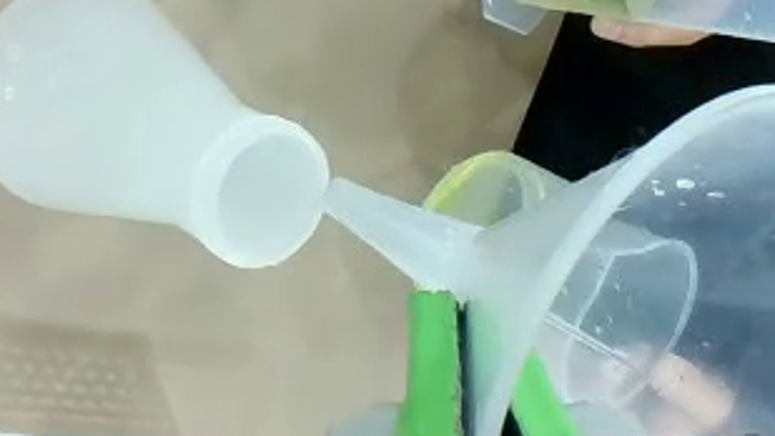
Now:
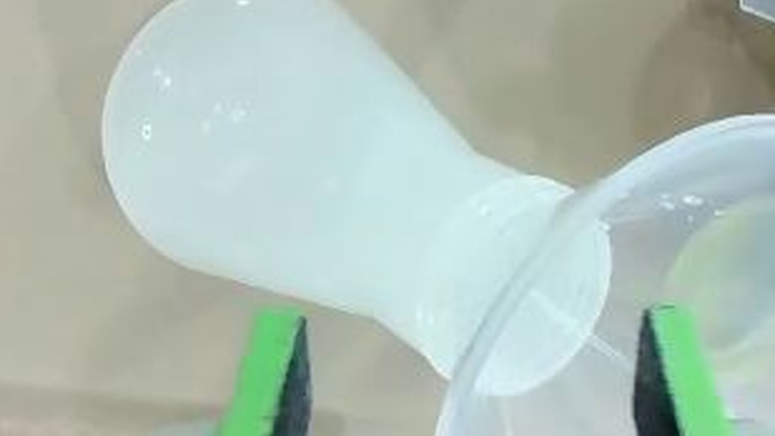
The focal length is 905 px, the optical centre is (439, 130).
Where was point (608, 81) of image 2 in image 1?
[370, 70]
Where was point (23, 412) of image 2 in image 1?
out of view
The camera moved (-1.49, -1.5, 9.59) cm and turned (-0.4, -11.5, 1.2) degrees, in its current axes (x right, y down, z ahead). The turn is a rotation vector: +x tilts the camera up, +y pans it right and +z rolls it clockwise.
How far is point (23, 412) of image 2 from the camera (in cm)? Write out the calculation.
In image 1: out of view, so can't triangulate
Estimated depth: about 29.5 cm
